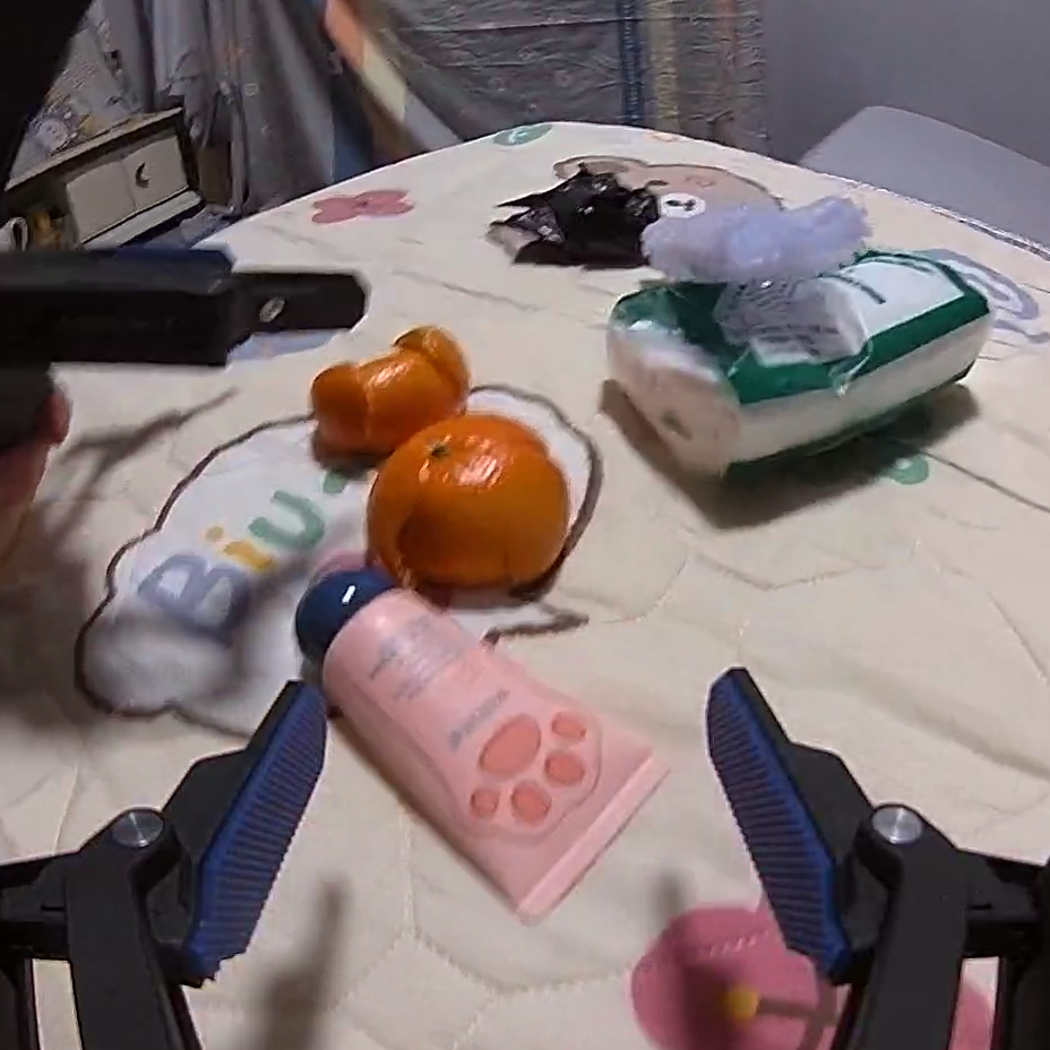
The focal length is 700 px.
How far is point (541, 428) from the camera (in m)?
0.266
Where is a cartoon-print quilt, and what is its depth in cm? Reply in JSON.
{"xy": [911, 556], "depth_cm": 20.6}
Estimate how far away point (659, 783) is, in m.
0.157
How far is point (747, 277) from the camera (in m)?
0.212
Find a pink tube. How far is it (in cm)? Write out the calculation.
Location: (480, 705)
Edge pixels: (414, 805), (532, 676)
Size in the image = sqrt((532 - 414)^2 + (805 - 676)^2) = 175 px
Physical size ≈ 4.2 cm
Depth = focal length * physical size / size in the image = 700 * 4.2 / 175 = 16.8 cm
